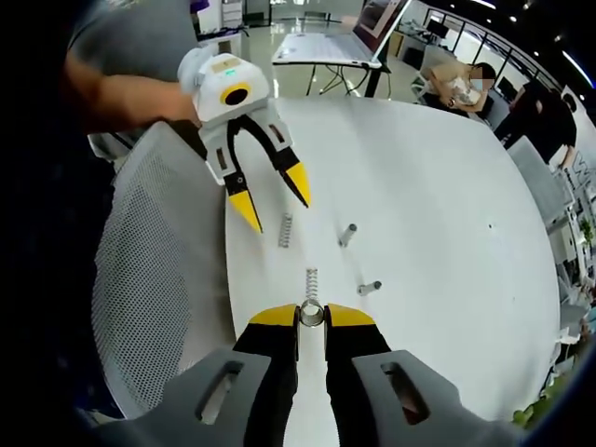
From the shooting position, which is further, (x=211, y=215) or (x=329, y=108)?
(x=329, y=108)

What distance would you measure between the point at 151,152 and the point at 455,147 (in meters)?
0.754

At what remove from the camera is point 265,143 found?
8.25 inches

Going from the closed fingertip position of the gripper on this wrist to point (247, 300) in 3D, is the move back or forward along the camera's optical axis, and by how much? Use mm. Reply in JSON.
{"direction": "forward", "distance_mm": 132}

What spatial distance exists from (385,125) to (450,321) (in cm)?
49.2

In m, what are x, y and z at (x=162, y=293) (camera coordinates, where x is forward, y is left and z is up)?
(0.184, 0.177, -0.090)

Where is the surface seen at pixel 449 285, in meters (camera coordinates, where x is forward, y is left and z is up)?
(0.275, -0.261, -0.118)

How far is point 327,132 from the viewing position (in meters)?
0.424

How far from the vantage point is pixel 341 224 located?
318 mm

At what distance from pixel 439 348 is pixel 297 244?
0.308 metres

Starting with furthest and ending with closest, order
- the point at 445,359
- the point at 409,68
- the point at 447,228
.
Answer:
the point at 409,68
the point at 447,228
the point at 445,359

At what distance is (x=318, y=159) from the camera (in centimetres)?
38.1

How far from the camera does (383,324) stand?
0.808 feet

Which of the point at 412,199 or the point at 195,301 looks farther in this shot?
the point at 412,199

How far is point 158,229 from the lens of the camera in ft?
0.667

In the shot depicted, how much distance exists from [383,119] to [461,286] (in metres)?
0.465

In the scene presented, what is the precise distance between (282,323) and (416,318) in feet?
0.886

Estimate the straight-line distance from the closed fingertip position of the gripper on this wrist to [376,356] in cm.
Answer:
7.6

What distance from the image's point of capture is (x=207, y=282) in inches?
10.20

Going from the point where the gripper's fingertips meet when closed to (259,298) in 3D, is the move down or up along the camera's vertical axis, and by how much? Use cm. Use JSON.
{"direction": "down", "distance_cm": 4.8}

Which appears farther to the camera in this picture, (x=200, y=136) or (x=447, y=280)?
(x=447, y=280)

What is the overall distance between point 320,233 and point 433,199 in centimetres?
26.3

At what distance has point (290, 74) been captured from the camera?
1.855 meters

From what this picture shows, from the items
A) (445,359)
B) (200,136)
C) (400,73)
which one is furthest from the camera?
(400,73)

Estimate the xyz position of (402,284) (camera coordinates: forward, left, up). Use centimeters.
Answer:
(27.6, -15.5, -10.1)

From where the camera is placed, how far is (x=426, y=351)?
22.2 centimetres

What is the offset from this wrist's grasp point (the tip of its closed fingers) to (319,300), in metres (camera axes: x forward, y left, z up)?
(0.136, -0.016, -0.050)
